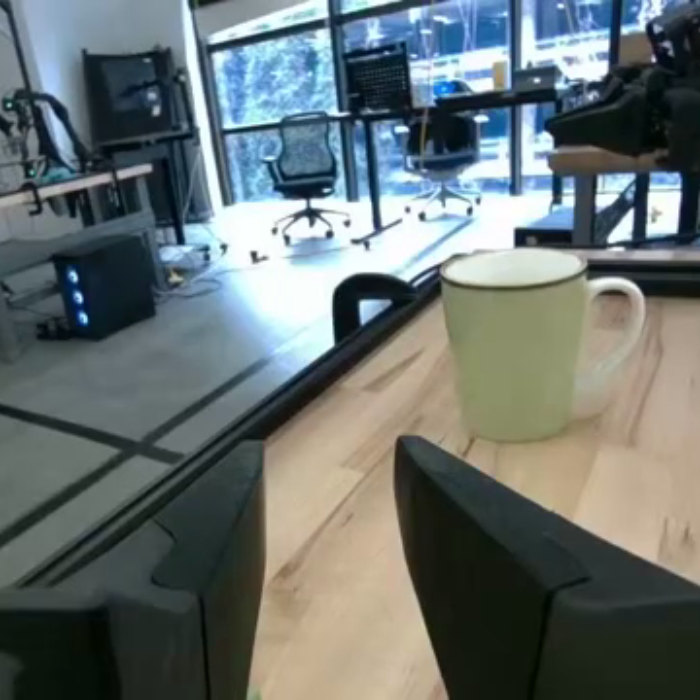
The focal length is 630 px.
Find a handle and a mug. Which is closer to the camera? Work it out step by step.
Handle: at (594, 382), depth ≈ 48.7 cm
Mug: at (520, 292), depth ≈ 39.0 cm
Depths: 39.0 < 48.7
Closer to the camera: mug
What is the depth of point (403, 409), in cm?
51.3
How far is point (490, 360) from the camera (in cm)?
41.9
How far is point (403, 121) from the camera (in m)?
4.463
